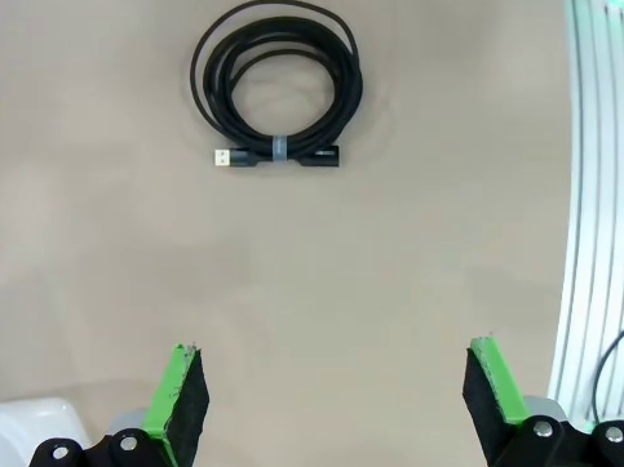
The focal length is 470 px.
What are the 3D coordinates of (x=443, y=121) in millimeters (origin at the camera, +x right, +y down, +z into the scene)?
(111, -95, 378)

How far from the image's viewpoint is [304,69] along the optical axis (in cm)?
37.6

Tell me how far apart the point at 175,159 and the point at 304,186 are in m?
0.110

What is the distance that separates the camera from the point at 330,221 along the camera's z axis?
0.375 metres

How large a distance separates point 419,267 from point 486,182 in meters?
0.094

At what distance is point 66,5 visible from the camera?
37.2 centimetres

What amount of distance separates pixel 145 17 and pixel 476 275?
0.370 m

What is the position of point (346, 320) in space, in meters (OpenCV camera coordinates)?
(0.028, 0.071, 0.375)

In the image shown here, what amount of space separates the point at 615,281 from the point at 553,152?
0.274 m

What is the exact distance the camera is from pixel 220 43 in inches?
14.72

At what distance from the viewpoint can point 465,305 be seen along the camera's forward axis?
37.6cm

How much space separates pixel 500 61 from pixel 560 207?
0.467 ft

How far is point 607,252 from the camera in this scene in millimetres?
527

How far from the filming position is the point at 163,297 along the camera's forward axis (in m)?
0.372

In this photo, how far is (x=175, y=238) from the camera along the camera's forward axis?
37.3 cm

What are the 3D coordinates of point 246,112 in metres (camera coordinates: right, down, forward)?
(-0.055, -0.099, 0.375)

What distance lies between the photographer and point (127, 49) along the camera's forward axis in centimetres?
37.3

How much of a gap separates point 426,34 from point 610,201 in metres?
0.353
